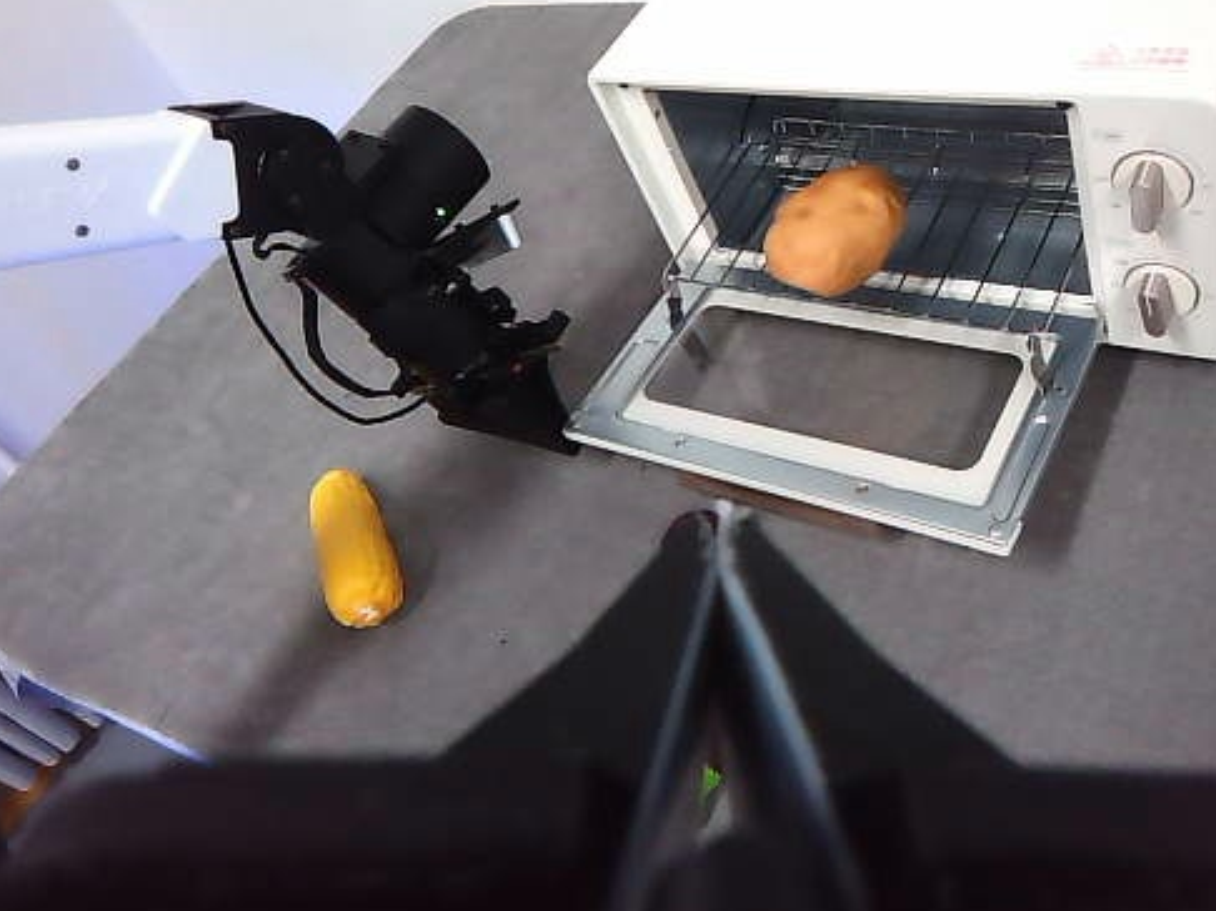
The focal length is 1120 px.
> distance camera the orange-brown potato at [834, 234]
61.7 centimetres.
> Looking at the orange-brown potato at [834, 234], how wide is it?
6.5 centimetres.
